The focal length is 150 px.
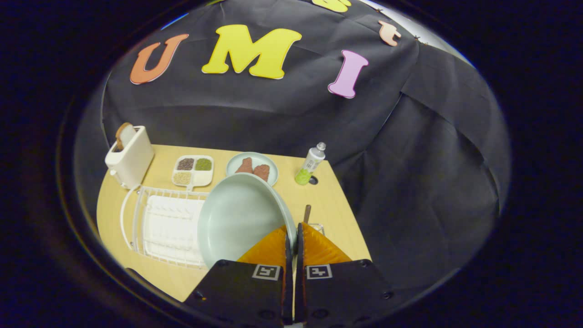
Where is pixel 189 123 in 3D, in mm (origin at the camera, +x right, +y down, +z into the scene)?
(-489, -236, 514)

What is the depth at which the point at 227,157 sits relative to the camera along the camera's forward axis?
24.31 inches

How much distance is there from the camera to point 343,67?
1.608ft

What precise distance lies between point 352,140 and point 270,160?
552mm

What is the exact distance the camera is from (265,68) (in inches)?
17.43

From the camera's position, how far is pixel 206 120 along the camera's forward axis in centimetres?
53.8

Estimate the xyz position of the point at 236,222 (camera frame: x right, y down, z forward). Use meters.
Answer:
(-0.092, 0.096, 0.199)

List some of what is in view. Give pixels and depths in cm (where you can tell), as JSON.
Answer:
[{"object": "white dish rack", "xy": [168, 223]}, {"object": "basket", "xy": [318, 226]}, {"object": "plate", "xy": [239, 218], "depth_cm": 20.0}, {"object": "table", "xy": [337, 214], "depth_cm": 54.3}, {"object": "toaster", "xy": [130, 157]}, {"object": "bottle", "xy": [311, 164], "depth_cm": 51.9}]

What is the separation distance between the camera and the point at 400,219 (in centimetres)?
66.3

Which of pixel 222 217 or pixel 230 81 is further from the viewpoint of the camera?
pixel 230 81

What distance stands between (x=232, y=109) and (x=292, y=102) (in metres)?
0.267

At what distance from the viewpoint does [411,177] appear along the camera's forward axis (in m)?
0.638

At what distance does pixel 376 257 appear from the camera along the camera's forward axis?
0.725 meters

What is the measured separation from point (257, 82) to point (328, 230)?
28.18 inches

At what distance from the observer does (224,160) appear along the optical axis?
596 mm

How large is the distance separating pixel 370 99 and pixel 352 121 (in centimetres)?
20.0

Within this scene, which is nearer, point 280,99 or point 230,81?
point 230,81

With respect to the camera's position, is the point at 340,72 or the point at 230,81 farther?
the point at 340,72
